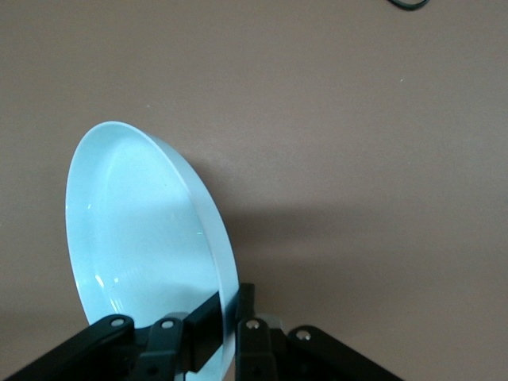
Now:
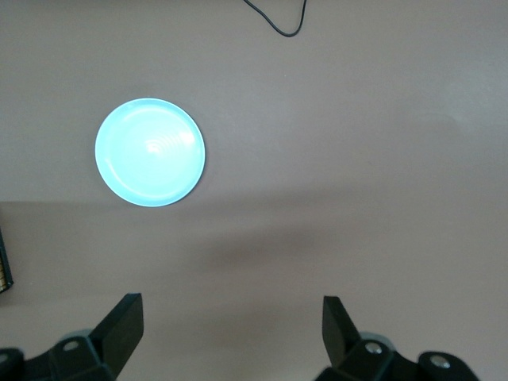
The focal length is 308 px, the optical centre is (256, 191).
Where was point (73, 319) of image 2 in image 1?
out of view
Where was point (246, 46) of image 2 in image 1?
[331, 25]
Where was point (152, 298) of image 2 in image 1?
out of view
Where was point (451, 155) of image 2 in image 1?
out of view
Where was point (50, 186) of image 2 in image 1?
out of view
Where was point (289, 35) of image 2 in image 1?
[412, 7]
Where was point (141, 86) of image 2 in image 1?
[134, 93]
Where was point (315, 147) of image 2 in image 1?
[455, 212]
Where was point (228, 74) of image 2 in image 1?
[297, 74]
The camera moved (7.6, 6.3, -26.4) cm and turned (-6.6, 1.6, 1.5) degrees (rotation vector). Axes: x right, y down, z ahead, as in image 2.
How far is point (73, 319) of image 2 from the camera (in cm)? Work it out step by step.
Same point in image 1: out of view, so can't triangulate
Depth by eye ≈ 56.8 cm
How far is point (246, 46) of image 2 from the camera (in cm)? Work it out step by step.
Same point in image 1: (331, 25)
Lens distortion: small
With the camera's turn undone = (331, 25) rotated by (6.6, -1.6, -1.5) degrees = (322, -25)
Shift in x = 322 − 246 = 76 px
Pixels from centre = 322 − 256 = 66 px
Depth = (focal length × move right − pixels from centre × move ahead) / shift = (308 × 7.6 − 66 × (-26.4)) / 76 = (2340.8 − (-1742.4)) / 76 = 4083.2 / 76 = 53.7 cm
